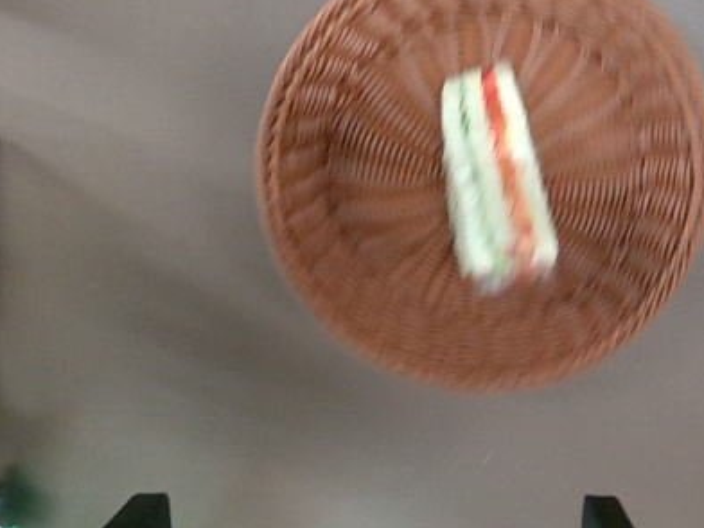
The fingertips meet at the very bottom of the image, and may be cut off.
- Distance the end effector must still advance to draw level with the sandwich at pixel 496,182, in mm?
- ~258 millimetres
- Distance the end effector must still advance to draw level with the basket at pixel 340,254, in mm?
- ~352 millimetres
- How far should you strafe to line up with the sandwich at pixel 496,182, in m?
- 0.050 metres to the right
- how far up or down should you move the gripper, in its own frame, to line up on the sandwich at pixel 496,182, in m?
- 0.069 metres up
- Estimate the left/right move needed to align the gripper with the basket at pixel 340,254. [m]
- 0.054 metres to the left
